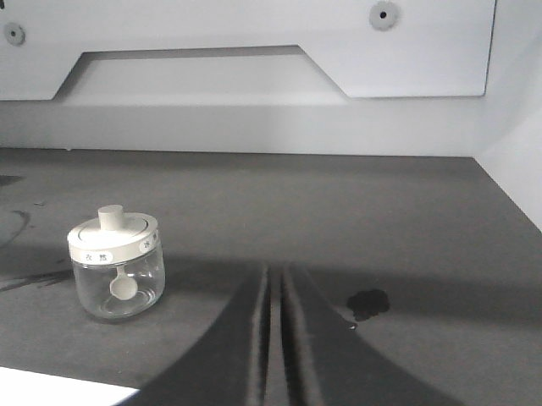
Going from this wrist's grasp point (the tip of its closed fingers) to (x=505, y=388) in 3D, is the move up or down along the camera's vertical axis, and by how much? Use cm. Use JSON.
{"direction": "down", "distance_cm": 11.9}

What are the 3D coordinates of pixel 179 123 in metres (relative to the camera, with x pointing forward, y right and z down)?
(1.037, -0.227, -0.165)

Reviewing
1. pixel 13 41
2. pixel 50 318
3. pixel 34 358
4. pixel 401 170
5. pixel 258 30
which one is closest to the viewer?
pixel 34 358

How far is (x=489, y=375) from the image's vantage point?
32.6cm

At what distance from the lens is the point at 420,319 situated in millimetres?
394

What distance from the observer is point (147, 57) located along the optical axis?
0.995m

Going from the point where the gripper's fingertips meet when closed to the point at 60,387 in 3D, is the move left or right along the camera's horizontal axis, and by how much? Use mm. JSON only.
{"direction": "left", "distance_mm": 150}

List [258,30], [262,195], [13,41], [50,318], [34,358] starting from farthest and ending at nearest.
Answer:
[13,41] → [258,30] → [262,195] → [50,318] → [34,358]

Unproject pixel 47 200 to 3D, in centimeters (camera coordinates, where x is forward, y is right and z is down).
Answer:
(73.7, -39.3, 2.0)

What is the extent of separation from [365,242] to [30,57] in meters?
0.955

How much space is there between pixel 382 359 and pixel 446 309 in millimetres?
378

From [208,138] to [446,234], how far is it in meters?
0.641

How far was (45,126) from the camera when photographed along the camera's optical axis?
1125 mm

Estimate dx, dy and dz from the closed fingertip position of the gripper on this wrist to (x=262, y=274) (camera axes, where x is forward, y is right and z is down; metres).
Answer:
(-0.013, -0.003, -0.008)

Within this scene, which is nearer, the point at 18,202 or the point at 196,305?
the point at 196,305

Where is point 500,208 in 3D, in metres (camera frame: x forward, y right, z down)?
(0.638, 0.346, 0.029)

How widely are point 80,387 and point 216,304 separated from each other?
15.2 cm

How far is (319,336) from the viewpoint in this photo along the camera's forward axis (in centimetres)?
7.9

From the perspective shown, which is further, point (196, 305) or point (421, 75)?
point (421, 75)

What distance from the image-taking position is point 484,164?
2.739ft

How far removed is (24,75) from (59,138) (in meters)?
0.173

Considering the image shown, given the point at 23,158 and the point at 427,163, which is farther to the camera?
the point at 23,158

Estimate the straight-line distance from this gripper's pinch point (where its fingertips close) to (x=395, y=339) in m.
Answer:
0.289

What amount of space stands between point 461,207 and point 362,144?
1.148ft

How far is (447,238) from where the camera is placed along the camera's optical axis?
55.2cm

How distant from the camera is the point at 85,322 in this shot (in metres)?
0.403

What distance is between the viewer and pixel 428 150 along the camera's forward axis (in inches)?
36.69
